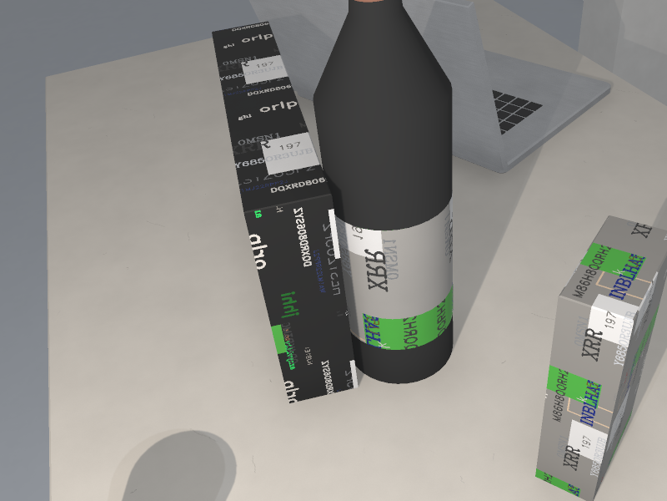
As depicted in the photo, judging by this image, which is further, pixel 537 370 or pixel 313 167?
pixel 537 370

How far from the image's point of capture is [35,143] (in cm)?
235.8

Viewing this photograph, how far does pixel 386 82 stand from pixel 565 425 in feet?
0.771

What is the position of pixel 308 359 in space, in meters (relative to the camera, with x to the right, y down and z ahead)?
(-0.019, 0.082, 0.522)

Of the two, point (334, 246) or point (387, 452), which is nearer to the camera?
point (334, 246)

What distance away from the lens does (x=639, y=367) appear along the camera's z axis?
44.7 cm

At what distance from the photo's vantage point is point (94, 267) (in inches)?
28.10

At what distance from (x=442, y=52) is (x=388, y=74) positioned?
289 millimetres

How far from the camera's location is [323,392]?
54.9cm

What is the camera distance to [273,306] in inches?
19.00

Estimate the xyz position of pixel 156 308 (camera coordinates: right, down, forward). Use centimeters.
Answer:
(-16.7, 5.5, 65.5)

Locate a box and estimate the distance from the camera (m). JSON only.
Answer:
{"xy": [286, 215], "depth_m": 0.438}

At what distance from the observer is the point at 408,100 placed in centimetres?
40.5

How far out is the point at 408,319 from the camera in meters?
0.507

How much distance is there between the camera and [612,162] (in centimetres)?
75.5

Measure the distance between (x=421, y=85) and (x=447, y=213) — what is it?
0.100 m

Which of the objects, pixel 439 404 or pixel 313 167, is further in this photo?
pixel 439 404

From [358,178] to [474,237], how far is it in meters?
0.279
